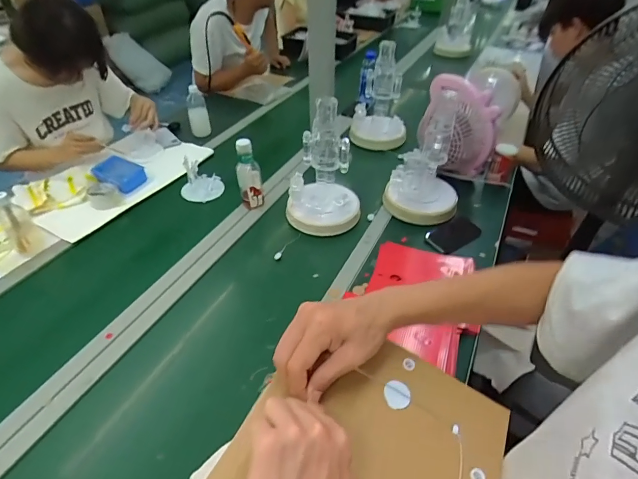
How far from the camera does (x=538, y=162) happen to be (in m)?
1.209

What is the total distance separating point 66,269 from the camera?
3.270 feet

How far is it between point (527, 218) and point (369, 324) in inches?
59.55

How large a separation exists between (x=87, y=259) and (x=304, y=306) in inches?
35.88

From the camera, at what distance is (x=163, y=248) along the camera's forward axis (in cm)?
113.8

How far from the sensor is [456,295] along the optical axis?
39.2 centimetres

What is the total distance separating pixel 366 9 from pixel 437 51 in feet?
2.490

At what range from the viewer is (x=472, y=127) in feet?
3.501

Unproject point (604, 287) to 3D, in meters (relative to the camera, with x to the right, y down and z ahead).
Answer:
(0.250, 0.042, 0.333)

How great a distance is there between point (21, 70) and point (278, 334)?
1161mm

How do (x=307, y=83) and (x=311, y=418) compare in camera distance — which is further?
(x=307, y=83)

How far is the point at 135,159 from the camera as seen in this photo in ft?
4.360

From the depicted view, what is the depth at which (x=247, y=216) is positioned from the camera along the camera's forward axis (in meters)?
1.143

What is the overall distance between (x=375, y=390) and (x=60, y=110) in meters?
1.488

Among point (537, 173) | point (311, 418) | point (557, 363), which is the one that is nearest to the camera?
point (311, 418)

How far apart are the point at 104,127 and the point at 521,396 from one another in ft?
5.518

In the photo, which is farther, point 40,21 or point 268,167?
point 268,167

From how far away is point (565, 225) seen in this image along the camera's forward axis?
162.6 centimetres

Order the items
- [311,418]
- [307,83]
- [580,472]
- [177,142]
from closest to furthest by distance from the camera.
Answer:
[580,472]
[311,418]
[177,142]
[307,83]

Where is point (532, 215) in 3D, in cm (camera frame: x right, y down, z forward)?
(89.5, -10.2, 159.5)

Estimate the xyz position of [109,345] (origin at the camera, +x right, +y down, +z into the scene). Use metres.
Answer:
(-0.447, 0.227, 0.813)

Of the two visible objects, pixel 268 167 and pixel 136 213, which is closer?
pixel 136 213

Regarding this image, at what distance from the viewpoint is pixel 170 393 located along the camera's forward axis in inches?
37.73
